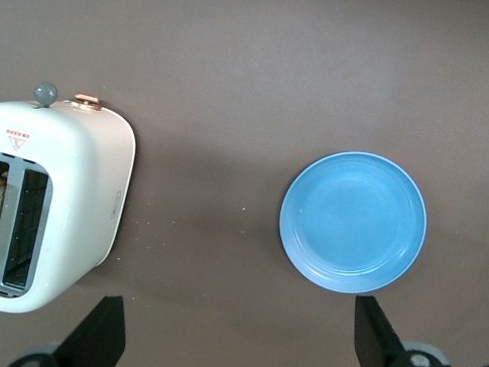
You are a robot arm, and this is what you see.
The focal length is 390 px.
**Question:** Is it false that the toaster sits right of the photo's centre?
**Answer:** yes

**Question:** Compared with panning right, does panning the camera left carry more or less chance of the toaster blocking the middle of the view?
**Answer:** more

